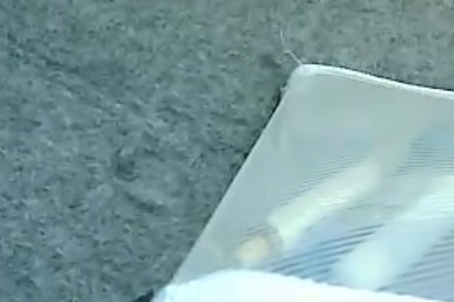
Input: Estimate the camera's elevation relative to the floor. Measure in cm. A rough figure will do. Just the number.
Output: 28
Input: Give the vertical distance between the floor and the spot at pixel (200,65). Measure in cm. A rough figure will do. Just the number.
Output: 0
